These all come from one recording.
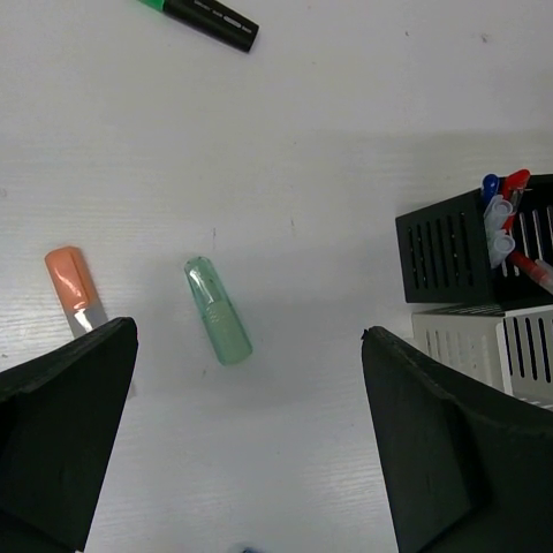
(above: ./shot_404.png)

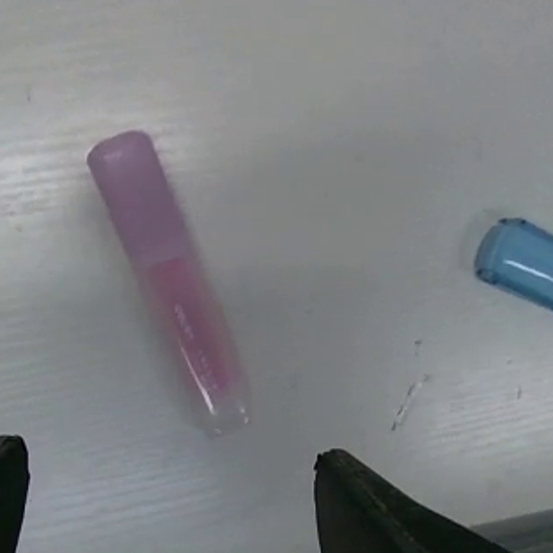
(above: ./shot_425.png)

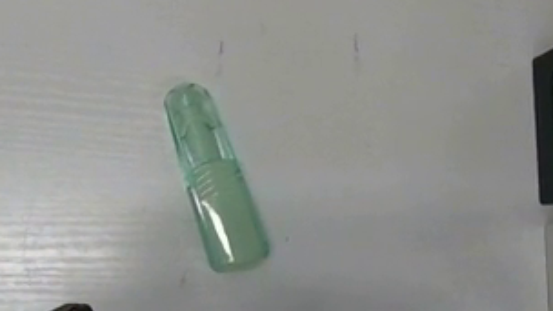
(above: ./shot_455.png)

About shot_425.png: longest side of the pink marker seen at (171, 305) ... 0.120 metres
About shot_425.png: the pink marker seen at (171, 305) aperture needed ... 0.025 metres
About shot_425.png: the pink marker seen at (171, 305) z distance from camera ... 0.257 metres
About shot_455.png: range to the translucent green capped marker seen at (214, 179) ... 0.311 metres
